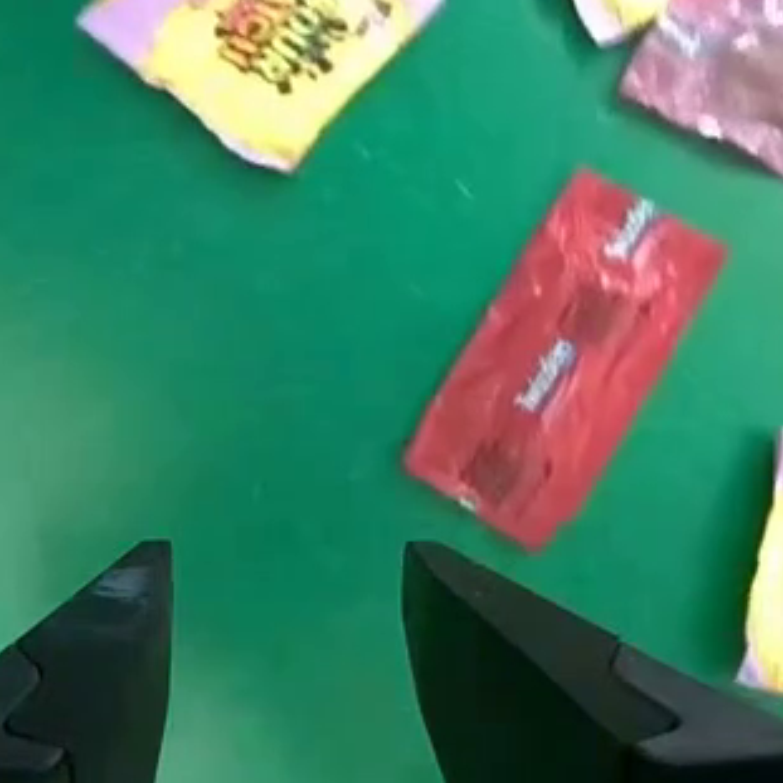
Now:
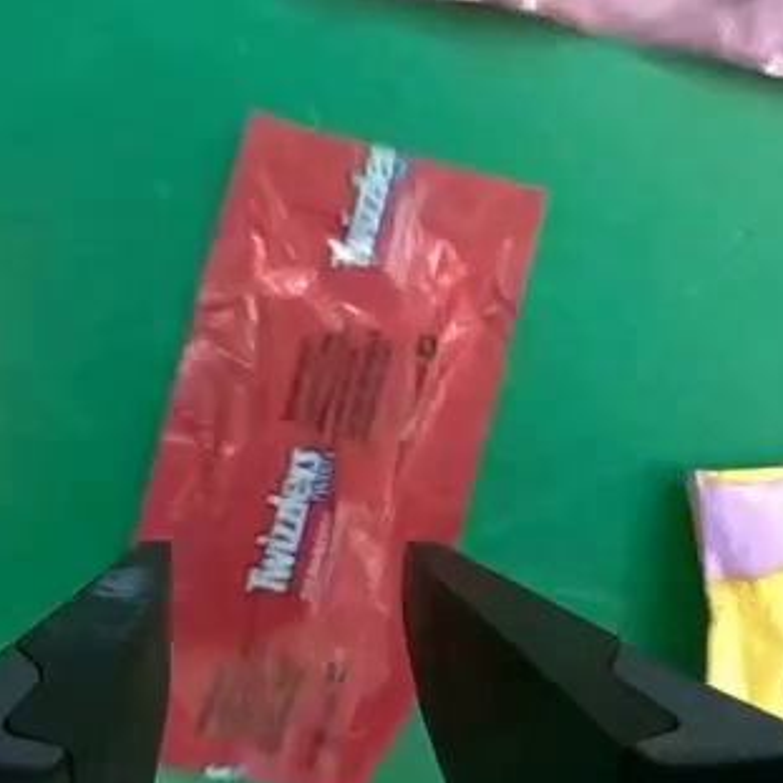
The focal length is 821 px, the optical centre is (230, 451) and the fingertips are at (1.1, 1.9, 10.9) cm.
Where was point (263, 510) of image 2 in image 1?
[534, 364]
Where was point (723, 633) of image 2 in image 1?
[777, 517]
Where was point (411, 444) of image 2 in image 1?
[623, 357]
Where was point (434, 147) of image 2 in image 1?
[674, 211]
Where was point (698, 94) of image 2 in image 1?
out of view
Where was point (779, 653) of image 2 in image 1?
out of view
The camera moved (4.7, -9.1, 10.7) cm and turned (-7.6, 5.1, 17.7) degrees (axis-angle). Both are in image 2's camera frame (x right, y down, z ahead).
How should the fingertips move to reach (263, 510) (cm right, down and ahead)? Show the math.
In image 1: (534, 364)
Lens distortion: small
Corrected for the turn = (534, 364) rotated by (7.6, -5.1, -17.7) degrees = (405, 179)
Shift in y = 179 - 510 = -331 px
Pixels from centre = 179 - 451 = -272 px
Depth = (focal length * move down - pixels from centre * move ahead) / shift = (821 * (-9.1) - (-272) * 10.7) / (-331) = (-7471.1 - (-2910.4)) / (-331) = -4560.7 / (-331) = 13.8 cm
Right of the camera = (x - centre x) * depth / focal length = (263 - 230) * 13.8 / 821 = 0.6 cm
Down from the camera = (y - centre y) * depth / focal length = (510 - 451) * 13.8 / 821 = 1.0 cm
Offset = (right, down, depth) - fingertips = (0.6, 1.0, 13.8) - (1.1, 1.9, 10.9) = (-0.5, -0.9, 2.9) cm
Between the fingers? no
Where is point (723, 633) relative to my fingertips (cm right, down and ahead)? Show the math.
In image 1: (777, 517)
Lens distortion: small
Corrected for the turn = (777, 517) rotated by (7.6, -5.1, -17.7) degrees = (662, 257)
Shift in y = 257 - 633 = -376 px
Pixels from centre = 257 - 451 = -194 px
Depth = (focal length * move down - pixels from centre * move ahead) / shift = (821 * (-9.1) - (-194) * 10.7) / (-376) = (-7471.1 - (-2075.8)) / (-376) = -5395.3 / (-376) = 14.3 cm
Right of the camera = (x - centre x) * depth / focal length = (723 - 230) * 14.3 / 821 = 8.6 cm
Down from the camera = (y - centre y) * depth / focal length = (633 - 451) * 14.3 / 821 = 3.2 cm
Offset = (right, down, depth) - fingertips = (8.6, 3.2, 14.3) - (1.1, 1.9, 10.9) = (7.5, 1.3, 3.4) cm
Between the fingers? no
